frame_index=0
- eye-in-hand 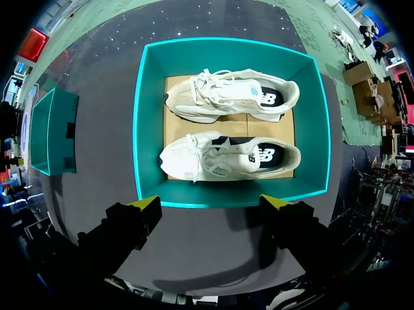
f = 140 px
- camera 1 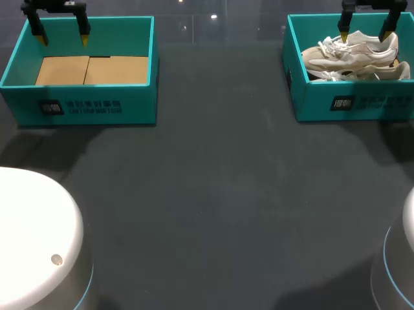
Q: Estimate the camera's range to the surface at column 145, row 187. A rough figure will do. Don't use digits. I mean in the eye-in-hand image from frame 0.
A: twenty-two centimetres
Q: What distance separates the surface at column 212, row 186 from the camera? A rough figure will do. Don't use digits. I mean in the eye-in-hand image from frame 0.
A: twenty-eight centimetres
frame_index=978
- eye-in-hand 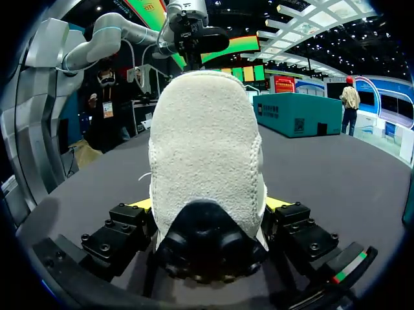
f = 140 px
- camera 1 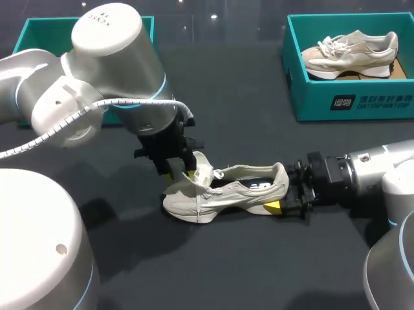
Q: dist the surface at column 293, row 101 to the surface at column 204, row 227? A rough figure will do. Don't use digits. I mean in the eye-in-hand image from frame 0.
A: thirty-eight centimetres
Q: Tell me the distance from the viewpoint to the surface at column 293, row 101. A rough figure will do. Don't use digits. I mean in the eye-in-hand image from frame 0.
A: twenty-two centimetres
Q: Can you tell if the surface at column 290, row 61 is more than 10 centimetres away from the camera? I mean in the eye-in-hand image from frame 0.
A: yes
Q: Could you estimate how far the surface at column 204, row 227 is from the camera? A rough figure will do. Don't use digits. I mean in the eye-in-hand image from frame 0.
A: thirty-four centimetres
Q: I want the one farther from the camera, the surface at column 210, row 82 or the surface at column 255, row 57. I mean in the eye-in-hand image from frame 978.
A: the surface at column 255, row 57
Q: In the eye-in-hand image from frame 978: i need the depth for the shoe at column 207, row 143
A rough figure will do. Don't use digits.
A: seven centimetres
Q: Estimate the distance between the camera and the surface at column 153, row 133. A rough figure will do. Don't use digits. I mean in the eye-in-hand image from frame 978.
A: seven centimetres
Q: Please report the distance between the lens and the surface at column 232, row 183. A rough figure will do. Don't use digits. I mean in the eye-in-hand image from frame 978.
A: seven centimetres
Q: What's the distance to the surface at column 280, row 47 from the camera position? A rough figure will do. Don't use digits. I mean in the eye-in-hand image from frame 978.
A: five hundred twenty-five centimetres
